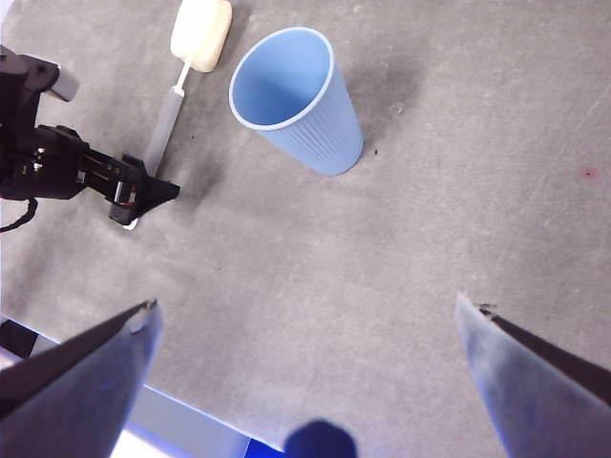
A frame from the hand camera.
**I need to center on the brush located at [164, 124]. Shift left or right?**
Left

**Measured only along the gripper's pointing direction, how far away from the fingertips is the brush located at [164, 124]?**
38.6 cm

